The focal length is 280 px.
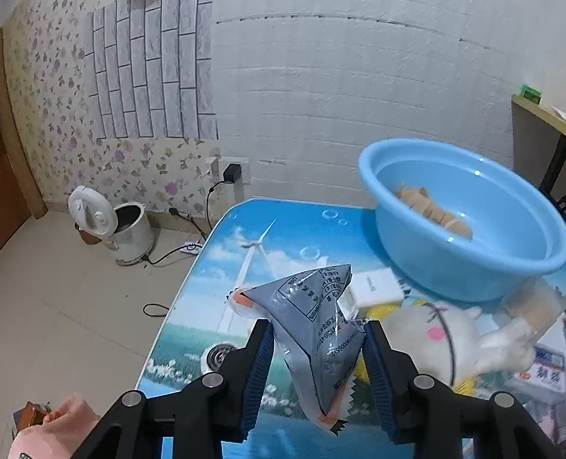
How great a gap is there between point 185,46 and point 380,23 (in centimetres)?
57.7

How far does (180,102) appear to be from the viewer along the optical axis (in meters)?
0.839

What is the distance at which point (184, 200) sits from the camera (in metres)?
1.112

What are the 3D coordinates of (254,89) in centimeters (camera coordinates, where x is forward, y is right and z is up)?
(75.6, -9.3, 41.9)

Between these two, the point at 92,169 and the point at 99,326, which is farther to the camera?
the point at 92,169

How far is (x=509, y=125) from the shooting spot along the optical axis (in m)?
0.568

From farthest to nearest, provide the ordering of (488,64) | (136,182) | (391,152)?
(136,182)
(488,64)
(391,152)

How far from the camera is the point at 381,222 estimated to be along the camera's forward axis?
0.272 metres

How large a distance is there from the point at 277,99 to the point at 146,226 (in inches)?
28.16

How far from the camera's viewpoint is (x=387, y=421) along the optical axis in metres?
0.062

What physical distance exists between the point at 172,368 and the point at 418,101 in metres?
0.790

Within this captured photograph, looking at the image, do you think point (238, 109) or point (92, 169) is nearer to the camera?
point (238, 109)

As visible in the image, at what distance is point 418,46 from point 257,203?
604 mm

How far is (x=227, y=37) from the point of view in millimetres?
668

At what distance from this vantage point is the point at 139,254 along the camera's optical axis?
104.4 centimetres

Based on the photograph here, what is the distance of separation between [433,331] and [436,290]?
99mm

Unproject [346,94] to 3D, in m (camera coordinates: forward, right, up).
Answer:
(0.696, 0.165, 0.380)

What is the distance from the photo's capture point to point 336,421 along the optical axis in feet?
0.296

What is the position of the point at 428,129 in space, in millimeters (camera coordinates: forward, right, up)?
(680, 402, 295)

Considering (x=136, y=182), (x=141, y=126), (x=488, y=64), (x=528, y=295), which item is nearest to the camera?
(x=528, y=295)

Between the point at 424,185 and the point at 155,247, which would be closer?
the point at 424,185

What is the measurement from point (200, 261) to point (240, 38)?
2.274 ft

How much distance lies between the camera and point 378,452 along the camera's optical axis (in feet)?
0.441
